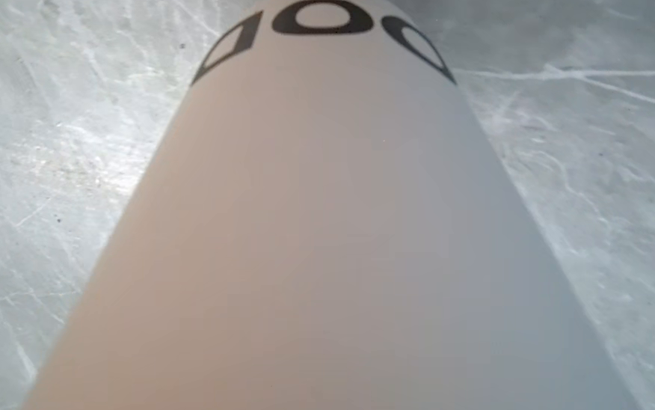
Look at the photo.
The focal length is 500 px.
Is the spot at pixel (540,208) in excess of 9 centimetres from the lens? yes
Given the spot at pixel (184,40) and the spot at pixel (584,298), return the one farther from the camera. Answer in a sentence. The farther one is the spot at pixel (584,298).
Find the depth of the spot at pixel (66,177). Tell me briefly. 19.1 centimetres, roughly.
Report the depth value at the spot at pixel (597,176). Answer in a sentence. It's 18.1 centimetres away.
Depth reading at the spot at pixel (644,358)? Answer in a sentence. I'd say 21.2 centimetres.
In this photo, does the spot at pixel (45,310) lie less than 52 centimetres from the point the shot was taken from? yes
